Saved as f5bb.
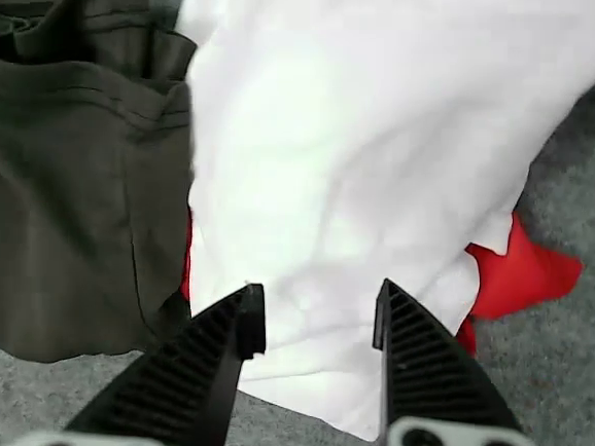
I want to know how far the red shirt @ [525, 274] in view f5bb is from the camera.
Looking through the camera, the red shirt @ [525, 274] in view f5bb is about 20.9 cm away.
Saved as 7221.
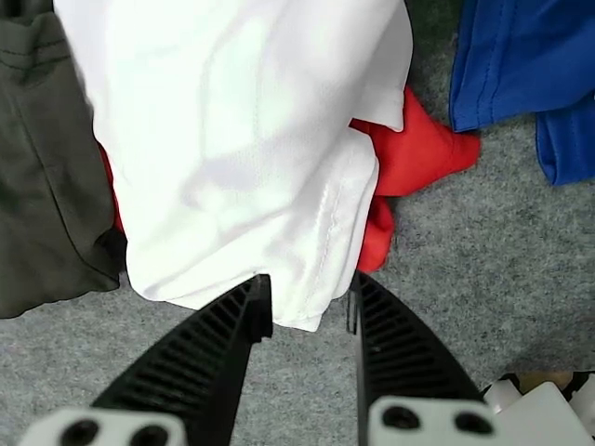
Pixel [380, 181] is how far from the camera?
From the viewpoint of this photo, pixel [380, 181] is 19.2 cm away.
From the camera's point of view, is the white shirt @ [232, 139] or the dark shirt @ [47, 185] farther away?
Between the dark shirt @ [47, 185] and the white shirt @ [232, 139], the object deeper in the scene is the dark shirt.
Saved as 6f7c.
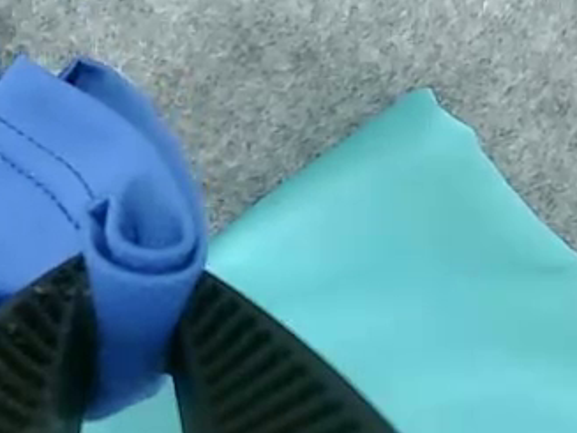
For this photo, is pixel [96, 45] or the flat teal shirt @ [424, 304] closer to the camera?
Measured from the camera, the closer of pixel [96, 45] and the flat teal shirt @ [424, 304] is pixel [96, 45].
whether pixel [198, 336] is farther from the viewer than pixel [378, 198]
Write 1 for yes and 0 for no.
0
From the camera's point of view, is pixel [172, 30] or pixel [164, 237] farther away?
In terms of distance to the camera, between pixel [164, 237] and pixel [172, 30] the larger belongs to pixel [172, 30].
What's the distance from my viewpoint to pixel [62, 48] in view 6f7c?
Pixel [62, 48] in view 6f7c lies at roughly 20.7 cm from the camera.
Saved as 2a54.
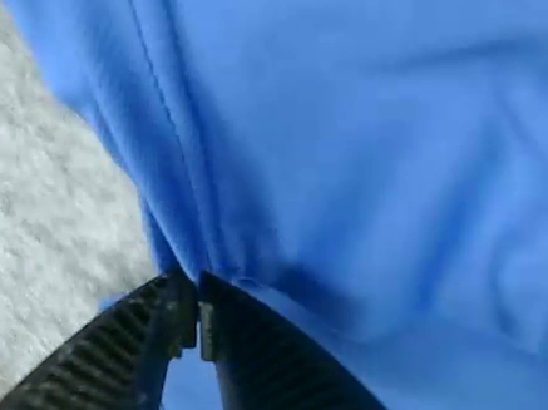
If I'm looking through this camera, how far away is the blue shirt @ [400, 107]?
The camera is separated from the blue shirt @ [400, 107] by 10.7 cm.
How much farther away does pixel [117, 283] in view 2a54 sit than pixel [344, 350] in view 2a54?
From the camera, pixel [117, 283] in view 2a54 is more distant than pixel [344, 350] in view 2a54 by 3.0 cm.
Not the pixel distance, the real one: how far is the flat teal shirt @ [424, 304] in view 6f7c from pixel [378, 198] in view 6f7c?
The Euclidean distance from the flat teal shirt @ [424, 304] in view 6f7c to pixel [378, 198] in view 6f7c measures 4.0 cm.
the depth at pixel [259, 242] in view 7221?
Along the camera's viewing axis, pixel [259, 242] in view 7221 is 17.5 cm out.
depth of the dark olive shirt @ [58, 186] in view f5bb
In camera coordinates, the dark olive shirt @ [58, 186] in view f5bb has a depth of 21.3 cm.
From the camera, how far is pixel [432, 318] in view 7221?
Pixel [432, 318] in view 7221 has a depth from the camera of 25.0 cm.
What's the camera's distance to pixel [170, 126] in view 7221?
In camera coordinates, pixel [170, 126] in view 7221 has a depth of 15.9 cm.
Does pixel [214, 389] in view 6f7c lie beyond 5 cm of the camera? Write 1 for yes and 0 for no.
1
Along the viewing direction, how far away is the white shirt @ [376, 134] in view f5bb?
The camera is separated from the white shirt @ [376, 134] in view f5bb by 17.0 cm.
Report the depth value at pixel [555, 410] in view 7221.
Pixel [555, 410] in view 7221 has a depth from the camera of 24.4 cm.
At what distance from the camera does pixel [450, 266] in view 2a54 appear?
As far as I can tell, pixel [450, 266] in view 2a54 is 12.0 cm from the camera.
